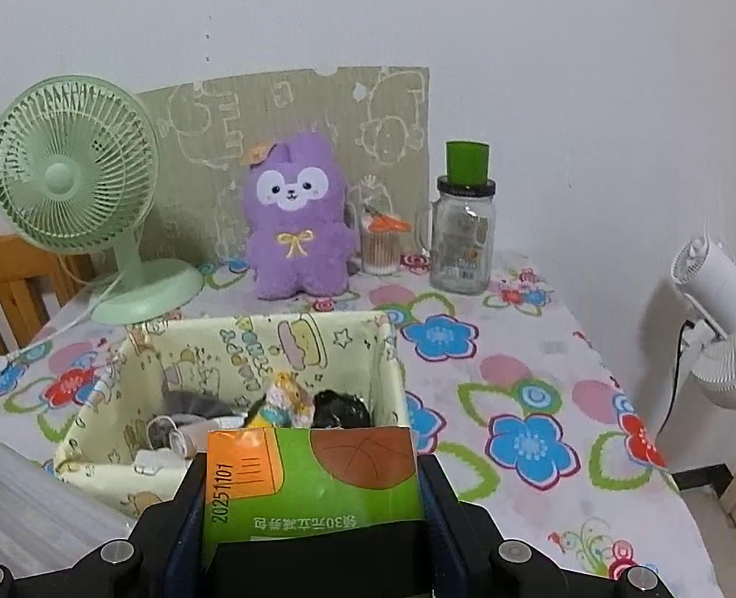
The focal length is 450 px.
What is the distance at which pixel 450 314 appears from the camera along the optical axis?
51.5cm

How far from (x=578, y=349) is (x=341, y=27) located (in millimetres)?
498

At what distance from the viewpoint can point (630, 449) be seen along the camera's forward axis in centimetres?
32.0

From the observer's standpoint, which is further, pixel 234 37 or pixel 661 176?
pixel 661 176

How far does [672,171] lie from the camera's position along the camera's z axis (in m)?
0.62

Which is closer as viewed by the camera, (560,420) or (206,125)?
(560,420)

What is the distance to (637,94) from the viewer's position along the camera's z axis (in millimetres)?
563

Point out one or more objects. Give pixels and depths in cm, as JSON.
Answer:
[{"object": "glossy green tissue packet", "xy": [319, 487], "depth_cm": 9.4}]

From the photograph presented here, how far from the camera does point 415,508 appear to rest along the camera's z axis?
0.306 feet

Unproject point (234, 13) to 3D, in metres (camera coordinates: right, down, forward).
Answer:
(-0.167, -0.401, 0.507)

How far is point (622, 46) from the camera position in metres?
0.53

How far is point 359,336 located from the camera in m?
0.33

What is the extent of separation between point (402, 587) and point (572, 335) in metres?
0.46

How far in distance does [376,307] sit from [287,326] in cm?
21.9

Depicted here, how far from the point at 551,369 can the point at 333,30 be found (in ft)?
1.63

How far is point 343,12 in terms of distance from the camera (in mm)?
518

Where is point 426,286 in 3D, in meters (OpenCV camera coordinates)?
(0.076, -0.016, 0.579)

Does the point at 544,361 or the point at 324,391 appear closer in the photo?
the point at 324,391
